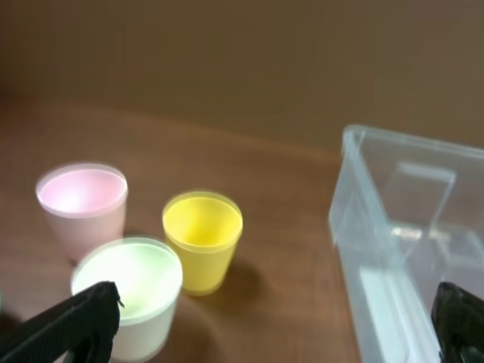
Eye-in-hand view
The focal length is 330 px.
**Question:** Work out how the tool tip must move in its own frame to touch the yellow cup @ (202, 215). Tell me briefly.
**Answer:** You'd move 0.082 m left, 0.117 m down and 0.233 m forward.

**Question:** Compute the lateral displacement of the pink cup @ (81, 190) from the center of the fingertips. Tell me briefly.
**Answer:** I'd say 0.204 m left.

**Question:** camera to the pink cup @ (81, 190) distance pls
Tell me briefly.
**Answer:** Approximately 0.338 m.

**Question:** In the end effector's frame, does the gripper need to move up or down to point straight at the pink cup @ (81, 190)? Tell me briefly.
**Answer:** You'd move down.

